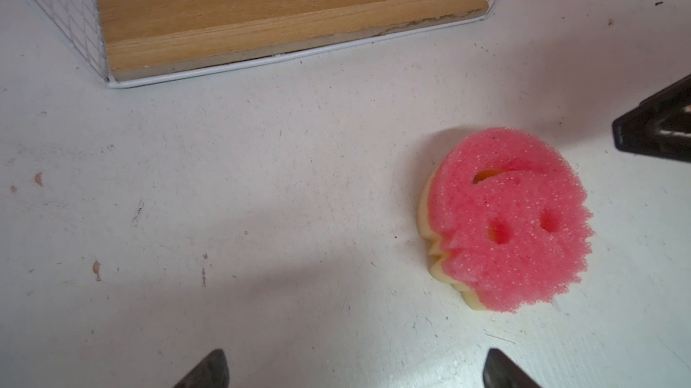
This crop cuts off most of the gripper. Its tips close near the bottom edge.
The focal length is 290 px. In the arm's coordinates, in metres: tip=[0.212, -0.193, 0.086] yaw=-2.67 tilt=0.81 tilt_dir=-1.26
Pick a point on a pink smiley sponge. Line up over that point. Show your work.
Pink smiley sponge: pixel (503, 216)
Going straight down, the gripper lands at: (328, 345)
Gap right in the image: about 0.099 m
Gap up in the image: about 0.067 m
Image right, in the arm's axes = (cos(yaw), sin(yaw)) = (cos(-2.67), sin(-2.67)) = (-0.891, -0.454)
Image up, in the arm's axes = (-sin(yaw), cos(yaw)) = (0.454, -0.891)
Move = gap right * image right + gap up * image up = 0.099 * (-0.891, -0.454) + 0.067 * (0.454, -0.891) = (-0.058, -0.105) m
Target = tip + move = (0.212, -0.193) + (-0.058, -0.105) = (0.154, -0.298) m
Length of the move = sqrt((-0.058)^2 + (-0.105)^2) = 0.120 m
Lined up before the move (within 0.02 m)? 0.120 >= 0.02, so no
